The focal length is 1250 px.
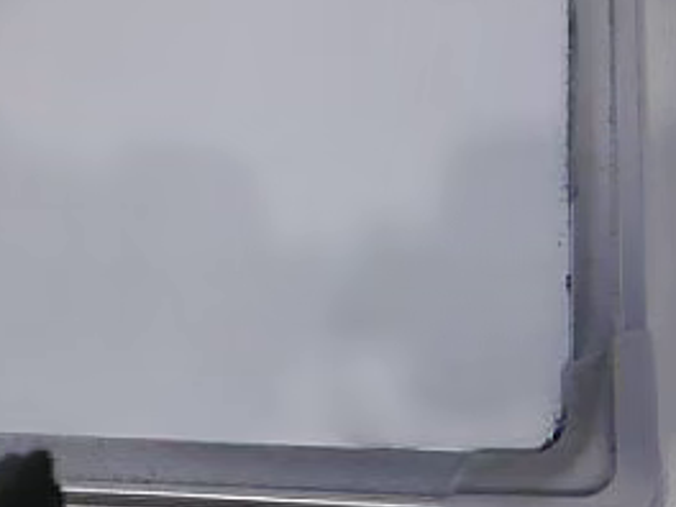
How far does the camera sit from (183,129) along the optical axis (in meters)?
0.328

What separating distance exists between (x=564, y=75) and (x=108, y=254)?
0.408 ft

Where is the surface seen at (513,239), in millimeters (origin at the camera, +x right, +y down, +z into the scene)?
(43, -3, 304)

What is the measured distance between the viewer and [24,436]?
0.969 ft

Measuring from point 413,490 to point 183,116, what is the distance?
0.118 metres

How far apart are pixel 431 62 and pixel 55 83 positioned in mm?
100

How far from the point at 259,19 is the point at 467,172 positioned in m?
0.073

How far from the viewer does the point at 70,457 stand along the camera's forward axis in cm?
28.8

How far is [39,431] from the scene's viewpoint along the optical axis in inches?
11.72

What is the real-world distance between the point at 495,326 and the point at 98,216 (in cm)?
10.4

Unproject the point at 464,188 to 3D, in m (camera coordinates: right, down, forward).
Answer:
(0.032, -0.016, 0.311)

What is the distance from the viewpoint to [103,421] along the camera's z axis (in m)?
0.297

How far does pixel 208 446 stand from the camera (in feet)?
0.939

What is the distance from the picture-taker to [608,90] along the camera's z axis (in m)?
0.317

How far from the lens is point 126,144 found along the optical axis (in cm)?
32.8

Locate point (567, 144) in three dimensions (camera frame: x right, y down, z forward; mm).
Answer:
(57, -27, 313)

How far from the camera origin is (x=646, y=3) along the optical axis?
33.3 centimetres

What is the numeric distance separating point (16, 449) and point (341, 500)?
7.8cm
